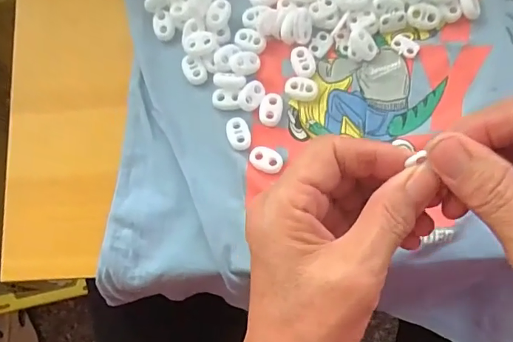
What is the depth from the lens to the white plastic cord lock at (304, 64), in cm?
30.9
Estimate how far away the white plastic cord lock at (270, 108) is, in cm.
30.5
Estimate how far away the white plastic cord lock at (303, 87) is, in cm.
30.5
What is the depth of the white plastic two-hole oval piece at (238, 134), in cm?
30.2
